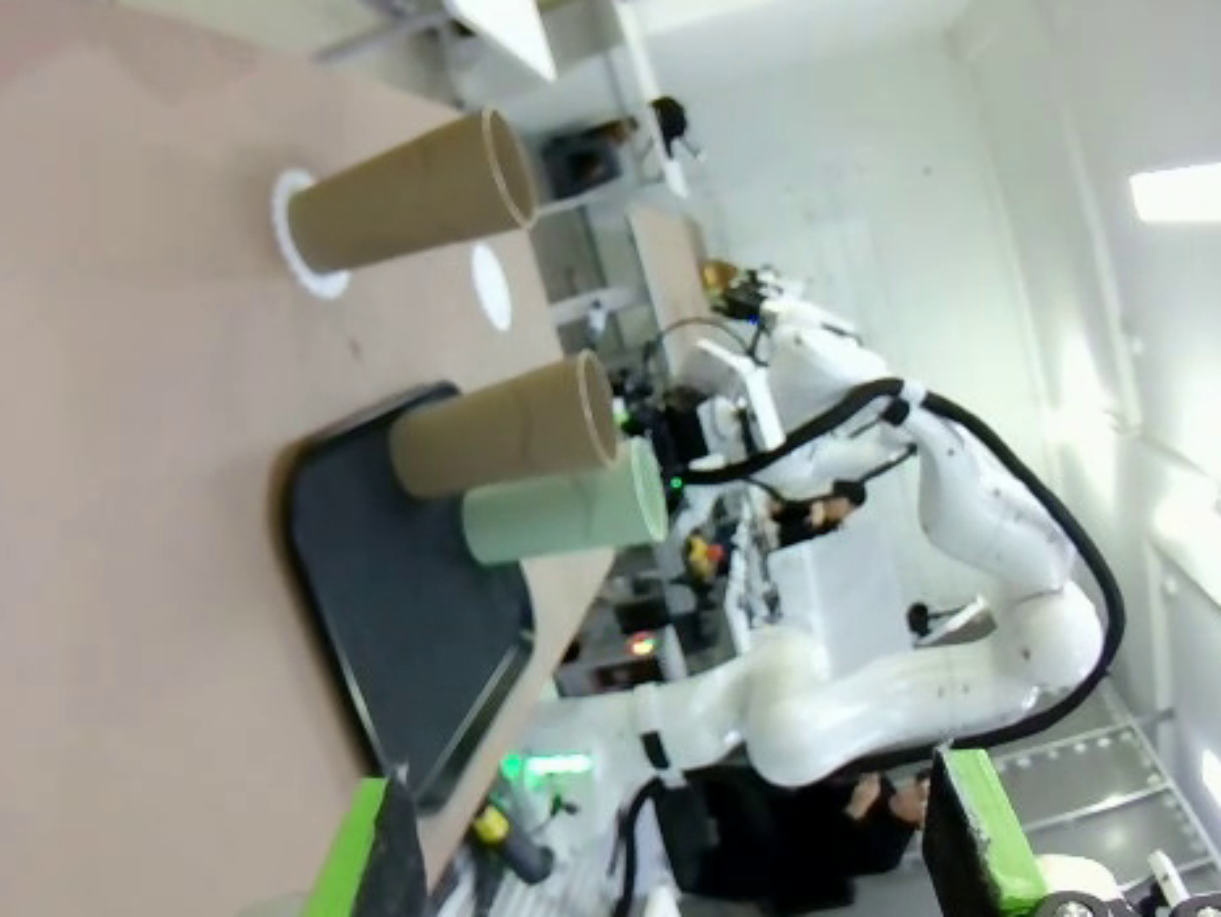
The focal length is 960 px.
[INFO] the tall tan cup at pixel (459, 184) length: 17.1 cm
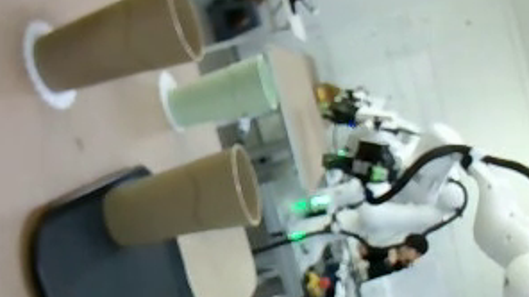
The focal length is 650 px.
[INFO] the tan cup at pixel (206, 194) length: 17.0 cm
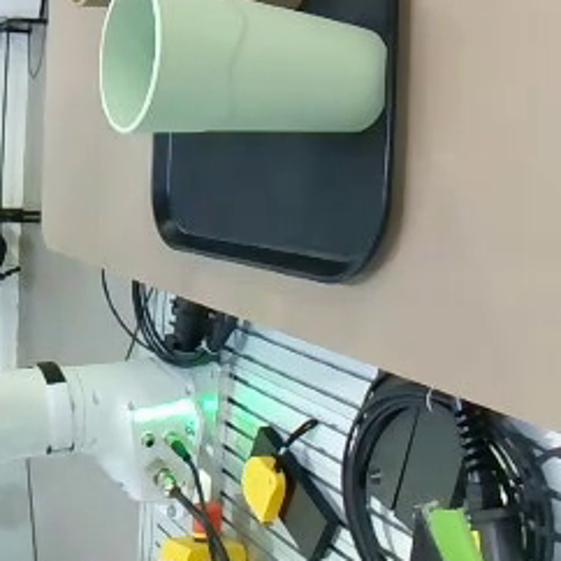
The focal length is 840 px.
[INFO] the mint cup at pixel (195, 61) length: 17.0 cm
